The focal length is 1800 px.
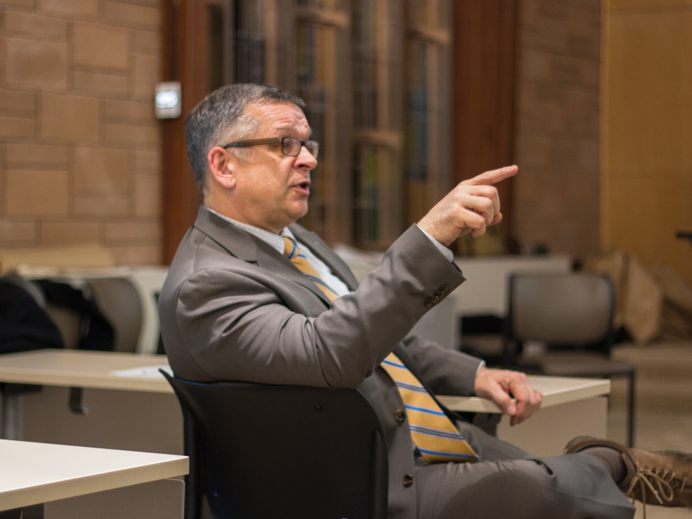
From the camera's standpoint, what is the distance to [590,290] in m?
8.71

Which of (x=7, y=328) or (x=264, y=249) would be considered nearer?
(x=264, y=249)

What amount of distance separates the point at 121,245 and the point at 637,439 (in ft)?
9.14

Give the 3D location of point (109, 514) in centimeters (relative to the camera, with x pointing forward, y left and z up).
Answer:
(310, 41, -44)

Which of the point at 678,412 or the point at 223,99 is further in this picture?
the point at 678,412

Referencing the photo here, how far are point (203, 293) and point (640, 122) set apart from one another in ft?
45.3

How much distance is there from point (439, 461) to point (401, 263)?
0.73m

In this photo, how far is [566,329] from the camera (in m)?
8.63

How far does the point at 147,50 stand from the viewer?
30.9 feet

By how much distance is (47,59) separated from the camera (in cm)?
859

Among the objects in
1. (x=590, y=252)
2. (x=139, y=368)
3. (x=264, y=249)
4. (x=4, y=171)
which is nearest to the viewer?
(x=264, y=249)

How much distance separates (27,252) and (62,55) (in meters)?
1.18

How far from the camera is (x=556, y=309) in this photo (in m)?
8.63

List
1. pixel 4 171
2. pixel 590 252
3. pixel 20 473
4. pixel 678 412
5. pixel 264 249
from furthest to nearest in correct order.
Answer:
pixel 590 252
pixel 678 412
pixel 4 171
pixel 264 249
pixel 20 473

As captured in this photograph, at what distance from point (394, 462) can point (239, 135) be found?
0.78m

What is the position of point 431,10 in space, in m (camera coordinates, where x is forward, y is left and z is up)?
(13.23, -0.63, 1.83)

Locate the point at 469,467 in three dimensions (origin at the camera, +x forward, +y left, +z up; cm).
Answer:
(334, -23, -38)

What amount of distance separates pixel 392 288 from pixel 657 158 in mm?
13837

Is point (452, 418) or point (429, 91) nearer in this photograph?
point (452, 418)

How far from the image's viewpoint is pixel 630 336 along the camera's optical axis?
14.7m

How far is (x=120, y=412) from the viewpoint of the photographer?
477 cm

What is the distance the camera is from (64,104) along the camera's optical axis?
8.74m

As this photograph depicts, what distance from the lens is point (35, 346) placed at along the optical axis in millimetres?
5342
